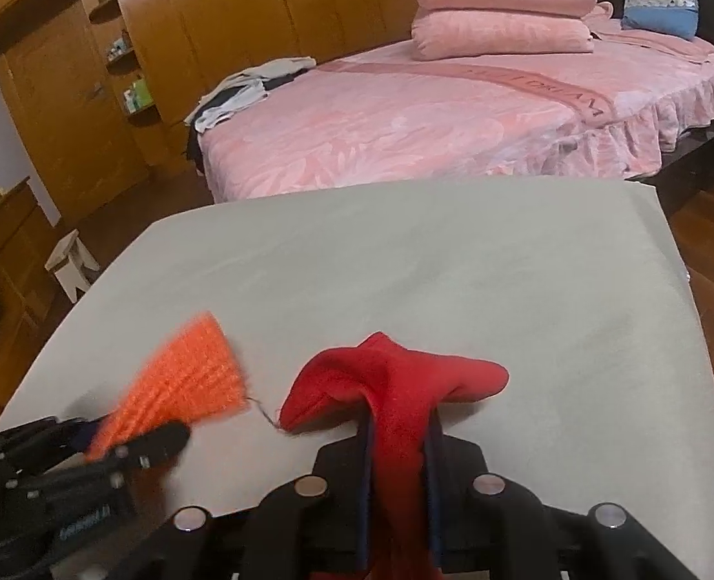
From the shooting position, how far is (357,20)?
2777 millimetres

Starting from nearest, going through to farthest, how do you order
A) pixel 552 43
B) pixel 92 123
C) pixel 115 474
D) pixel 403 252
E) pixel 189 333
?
1. pixel 115 474
2. pixel 189 333
3. pixel 403 252
4. pixel 552 43
5. pixel 92 123

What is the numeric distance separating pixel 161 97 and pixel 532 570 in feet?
10.578

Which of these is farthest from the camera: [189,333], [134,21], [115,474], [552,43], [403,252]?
[134,21]

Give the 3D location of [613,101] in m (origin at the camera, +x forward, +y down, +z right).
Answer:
(0.648, -0.415, 0.533)

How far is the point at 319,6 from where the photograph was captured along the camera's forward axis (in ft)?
8.506

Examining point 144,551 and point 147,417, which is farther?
point 147,417

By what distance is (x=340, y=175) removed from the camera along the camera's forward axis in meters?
0.558

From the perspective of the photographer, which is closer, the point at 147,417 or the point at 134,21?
the point at 147,417

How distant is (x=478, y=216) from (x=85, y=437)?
304mm

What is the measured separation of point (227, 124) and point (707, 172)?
1.597 meters

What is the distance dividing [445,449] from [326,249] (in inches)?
9.28

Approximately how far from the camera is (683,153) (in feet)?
2.530

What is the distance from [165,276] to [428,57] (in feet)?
3.845

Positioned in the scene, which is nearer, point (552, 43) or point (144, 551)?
point (144, 551)

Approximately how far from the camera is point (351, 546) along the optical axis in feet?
0.202

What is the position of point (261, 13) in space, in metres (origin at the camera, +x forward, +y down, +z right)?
(2.444, -2.117, -0.788)

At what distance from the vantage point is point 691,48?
0.882 m

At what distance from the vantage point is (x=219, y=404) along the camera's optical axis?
20.6 cm

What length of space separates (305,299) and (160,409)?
12.1cm

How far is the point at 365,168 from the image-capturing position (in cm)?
55.6

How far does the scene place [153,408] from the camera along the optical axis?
19.0 centimetres

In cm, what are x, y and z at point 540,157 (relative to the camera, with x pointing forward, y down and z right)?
(61.7, -23.7, 31.5)
